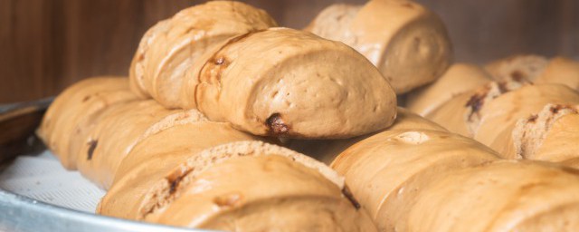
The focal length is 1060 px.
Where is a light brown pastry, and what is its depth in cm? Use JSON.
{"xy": [289, 86], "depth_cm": 37.9}
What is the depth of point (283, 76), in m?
0.378
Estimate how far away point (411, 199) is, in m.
0.345
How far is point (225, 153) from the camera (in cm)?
33.5
